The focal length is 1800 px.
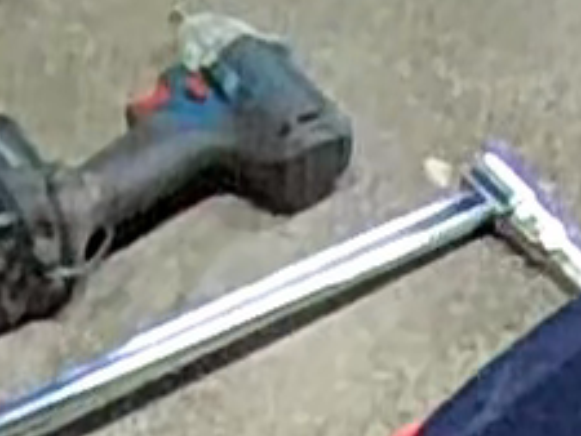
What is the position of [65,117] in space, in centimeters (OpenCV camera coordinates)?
(-13.0, -5.8, 104.1)

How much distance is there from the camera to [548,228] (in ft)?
3.08

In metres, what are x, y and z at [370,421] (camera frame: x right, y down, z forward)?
(0.039, 0.099, 0.887)

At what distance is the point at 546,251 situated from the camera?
0.94 m

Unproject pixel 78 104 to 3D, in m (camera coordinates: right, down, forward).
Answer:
(-0.123, -0.066, 1.041)

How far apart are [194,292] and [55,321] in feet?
0.25

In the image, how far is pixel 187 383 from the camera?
0.90 m

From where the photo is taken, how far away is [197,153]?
3.104 feet

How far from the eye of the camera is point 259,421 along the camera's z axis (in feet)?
2.95

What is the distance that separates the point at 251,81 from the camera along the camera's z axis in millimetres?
959

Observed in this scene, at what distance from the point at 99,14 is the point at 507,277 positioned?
30.4 centimetres

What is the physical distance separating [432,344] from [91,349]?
0.18m

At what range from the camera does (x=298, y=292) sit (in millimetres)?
911

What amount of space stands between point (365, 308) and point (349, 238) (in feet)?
0.13

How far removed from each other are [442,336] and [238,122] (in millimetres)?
156

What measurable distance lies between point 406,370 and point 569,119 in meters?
0.20

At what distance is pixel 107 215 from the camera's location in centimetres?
90.9

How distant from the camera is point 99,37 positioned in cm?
105.5
